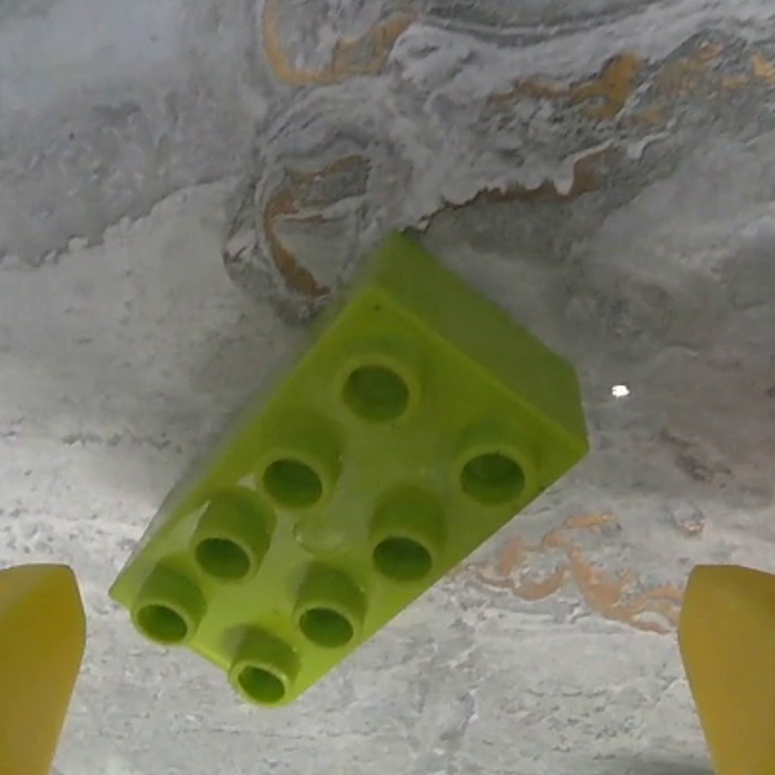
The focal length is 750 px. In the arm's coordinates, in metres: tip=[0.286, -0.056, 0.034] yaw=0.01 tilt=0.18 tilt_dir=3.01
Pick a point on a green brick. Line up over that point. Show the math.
Green brick: at (361, 506)
Going straight down, the gripper lands at: (382, 599)
Offset right in the image ≈ -0.003 m
Offset up in the image ≈ 0.012 m
Image right, in the arm's axes = (cos(yaw), sin(yaw)) = (cos(0.01), sin(0.01)) = (1.000, 0.010)
Image up, in the arm's axes = (-sin(yaw), cos(yaw)) = (-0.010, 1.000)
Move = offset right * image right + offset up * image up = -0.003 * (1.000, 0.010) + 0.012 * (-0.010, 1.000) = (-0.003, 0.012) m
New position = tip + move = (0.286, -0.056) + (-0.003, 0.012) = (0.283, -0.044) m
Length of the move = sqrt((-0.003)^2 + 0.012^2) = 0.012 m
Lined up before moving (within 0.02 m)? 0.012 < 0.02, so yes
